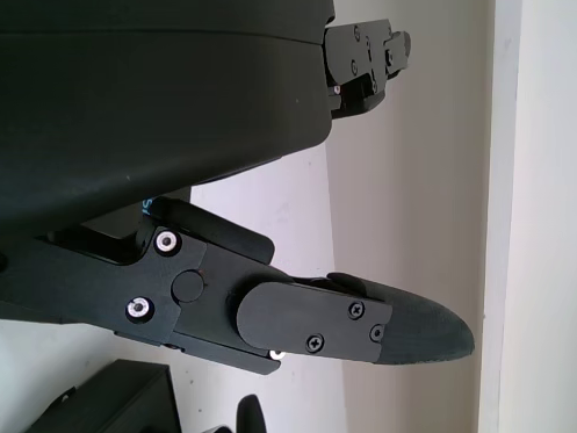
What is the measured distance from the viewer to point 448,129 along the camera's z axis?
20.11 inches

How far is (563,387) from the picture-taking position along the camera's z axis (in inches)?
20.53

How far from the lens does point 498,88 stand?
44.6 centimetres

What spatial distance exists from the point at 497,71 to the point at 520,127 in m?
0.06

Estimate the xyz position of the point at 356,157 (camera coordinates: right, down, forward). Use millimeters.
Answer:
(84, -72, 564)

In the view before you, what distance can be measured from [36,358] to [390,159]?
0.44 meters

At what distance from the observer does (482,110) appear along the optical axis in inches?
19.24

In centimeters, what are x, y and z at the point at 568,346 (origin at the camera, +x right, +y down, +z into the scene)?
(31.9, 14.8, 50.6)

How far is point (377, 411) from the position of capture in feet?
2.20

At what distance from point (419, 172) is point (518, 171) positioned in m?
0.11

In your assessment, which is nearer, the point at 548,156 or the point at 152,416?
the point at 152,416

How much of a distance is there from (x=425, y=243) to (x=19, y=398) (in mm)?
465

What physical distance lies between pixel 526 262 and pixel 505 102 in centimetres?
17.7

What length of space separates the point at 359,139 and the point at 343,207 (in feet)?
0.29

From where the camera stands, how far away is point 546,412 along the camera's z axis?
1.767 ft

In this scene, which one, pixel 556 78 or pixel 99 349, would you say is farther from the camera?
pixel 556 78

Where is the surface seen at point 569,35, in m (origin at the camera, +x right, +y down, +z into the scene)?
(0.262, -0.168, 0.426)

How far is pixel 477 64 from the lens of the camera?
0.48 metres

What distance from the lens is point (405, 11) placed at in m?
0.49

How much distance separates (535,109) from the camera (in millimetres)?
451
